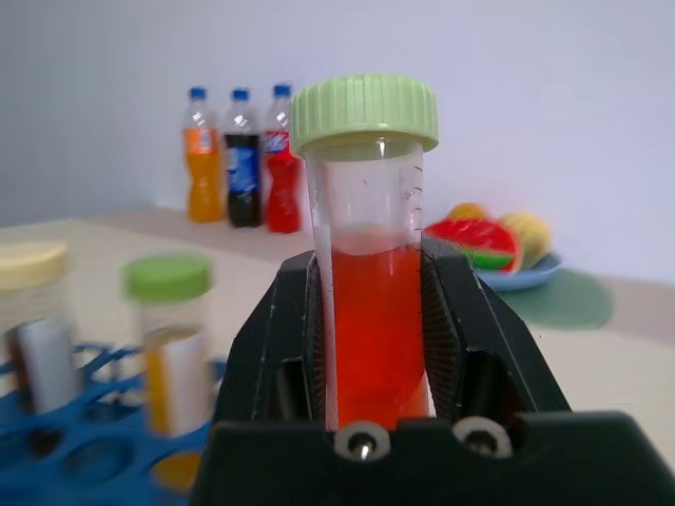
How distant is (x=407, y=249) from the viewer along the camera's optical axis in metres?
0.086

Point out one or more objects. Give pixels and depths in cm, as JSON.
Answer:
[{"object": "red test tube", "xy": [369, 316], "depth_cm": 8.6}]

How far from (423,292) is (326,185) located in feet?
0.101

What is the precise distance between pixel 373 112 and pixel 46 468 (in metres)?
0.184

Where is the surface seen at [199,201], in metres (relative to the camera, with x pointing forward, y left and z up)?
(0.798, 0.257, 0.096)

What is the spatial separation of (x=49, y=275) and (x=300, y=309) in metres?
0.154

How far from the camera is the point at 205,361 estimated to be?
0.178 metres

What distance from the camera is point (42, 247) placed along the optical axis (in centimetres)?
18.2

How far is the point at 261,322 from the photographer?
0.239ft

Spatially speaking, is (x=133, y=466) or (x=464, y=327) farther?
(x=133, y=466)

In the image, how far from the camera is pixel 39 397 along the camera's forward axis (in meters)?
0.186

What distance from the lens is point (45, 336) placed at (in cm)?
18.1

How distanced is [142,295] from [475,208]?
509mm

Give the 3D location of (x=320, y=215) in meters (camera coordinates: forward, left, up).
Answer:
(0.088, 0.003, 0.008)

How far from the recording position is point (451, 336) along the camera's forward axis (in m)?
0.067

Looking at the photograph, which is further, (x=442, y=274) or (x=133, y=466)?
(x=133, y=466)

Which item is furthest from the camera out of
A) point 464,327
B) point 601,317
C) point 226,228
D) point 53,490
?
point 226,228

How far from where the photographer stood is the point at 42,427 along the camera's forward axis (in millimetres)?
182
